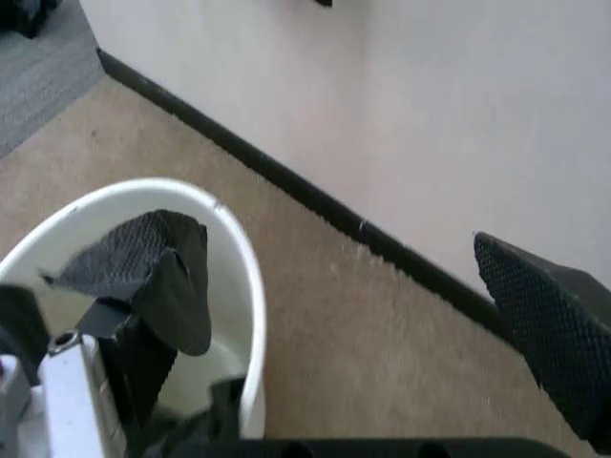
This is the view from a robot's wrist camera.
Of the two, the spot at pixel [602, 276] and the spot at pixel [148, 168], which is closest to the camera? The nearer one is the spot at pixel [602, 276].
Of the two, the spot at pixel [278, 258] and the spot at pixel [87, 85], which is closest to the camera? The nearer one is the spot at pixel [278, 258].
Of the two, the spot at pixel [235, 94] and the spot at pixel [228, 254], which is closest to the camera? The nearer one is the spot at pixel [228, 254].
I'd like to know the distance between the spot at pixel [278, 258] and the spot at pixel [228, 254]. approx 0.282 meters
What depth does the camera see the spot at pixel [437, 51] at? Approximately 0.344 meters.
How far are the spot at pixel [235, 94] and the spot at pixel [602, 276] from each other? About 0.598 meters, straight-line.
